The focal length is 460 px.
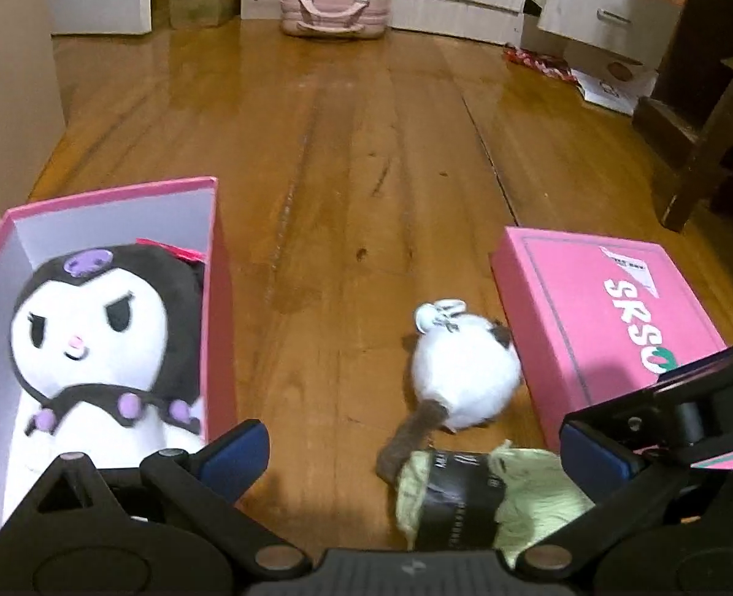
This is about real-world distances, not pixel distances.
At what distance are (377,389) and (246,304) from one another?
0.13 m

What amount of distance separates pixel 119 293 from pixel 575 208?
51.3cm

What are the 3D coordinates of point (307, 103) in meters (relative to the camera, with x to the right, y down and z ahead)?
(-0.097, -0.304, 0.667)

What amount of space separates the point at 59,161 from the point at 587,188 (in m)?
0.75

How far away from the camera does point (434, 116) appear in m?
0.67

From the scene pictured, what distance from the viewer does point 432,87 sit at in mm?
769

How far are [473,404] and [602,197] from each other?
1.419ft

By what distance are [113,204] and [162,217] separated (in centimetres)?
4.2

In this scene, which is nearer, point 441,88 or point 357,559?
point 357,559

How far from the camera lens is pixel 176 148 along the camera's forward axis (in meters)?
0.56

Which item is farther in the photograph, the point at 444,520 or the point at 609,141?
the point at 609,141

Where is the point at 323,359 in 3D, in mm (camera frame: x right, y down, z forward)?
(-33, 47, 344)

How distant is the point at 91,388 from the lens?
0.21m

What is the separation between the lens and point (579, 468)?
0.11 m

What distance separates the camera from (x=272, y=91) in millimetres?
699

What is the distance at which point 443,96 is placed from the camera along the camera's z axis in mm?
742

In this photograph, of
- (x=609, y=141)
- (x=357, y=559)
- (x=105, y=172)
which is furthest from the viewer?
(x=609, y=141)

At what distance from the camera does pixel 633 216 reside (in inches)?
21.09

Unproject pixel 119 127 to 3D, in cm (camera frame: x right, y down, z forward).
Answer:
(-38.3, -26.3, 59.5)

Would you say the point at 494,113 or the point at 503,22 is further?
the point at 503,22

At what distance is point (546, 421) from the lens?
303mm

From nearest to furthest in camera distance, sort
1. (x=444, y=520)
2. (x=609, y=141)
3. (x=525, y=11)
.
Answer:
(x=444, y=520)
(x=609, y=141)
(x=525, y=11)

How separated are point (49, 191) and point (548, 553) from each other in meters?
0.64
